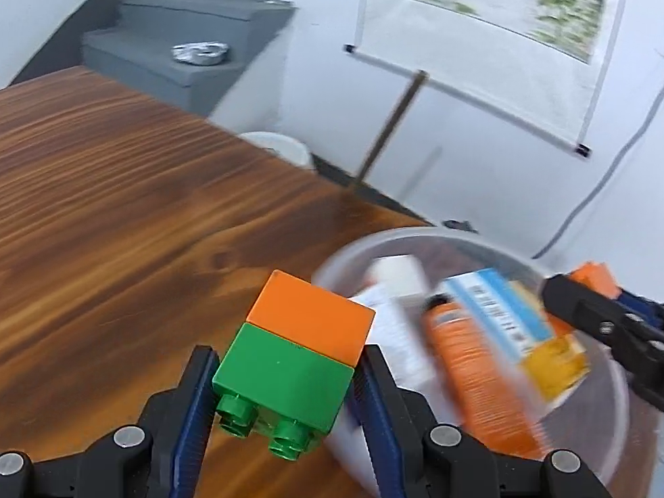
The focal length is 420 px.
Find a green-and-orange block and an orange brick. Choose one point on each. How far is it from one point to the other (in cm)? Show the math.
Green-and-orange block: pixel (283, 377), depth: about 9.8 cm
Orange brick: pixel (295, 310), depth: about 10.9 cm
Difference across the image: about 1.5 cm
Depth difference = 10.9 - 9.8 = 1.1 cm
Total distance = sqrt(difference across the image^2 + depth difference^2) = sqrt(1.5^2 + 1.1^2) = 1.9 cm
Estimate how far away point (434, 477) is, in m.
0.07
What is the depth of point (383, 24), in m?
1.09
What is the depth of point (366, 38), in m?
1.15
